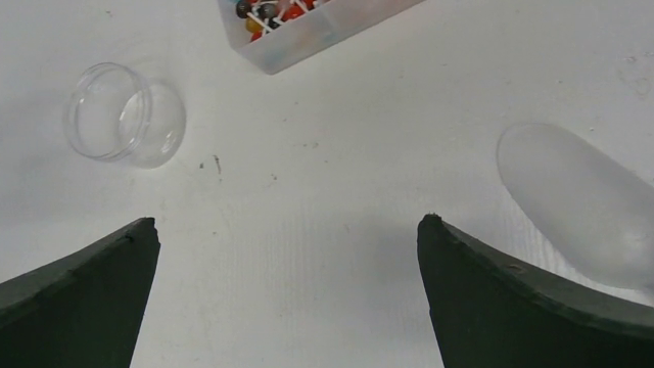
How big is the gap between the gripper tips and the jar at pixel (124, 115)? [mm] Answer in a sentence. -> Measured from the fingertips, the jar at pixel (124, 115) is 334 mm away.
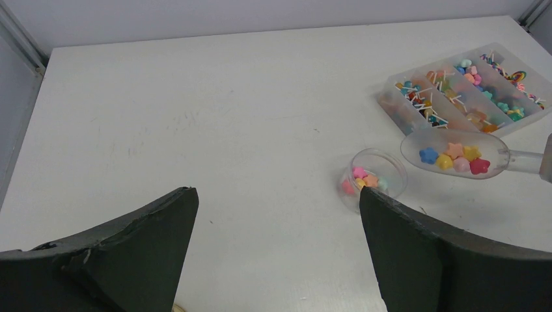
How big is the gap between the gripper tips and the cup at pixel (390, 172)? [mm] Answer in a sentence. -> Measured from the fingertips, the cup at pixel (390, 172) is 364 mm away.
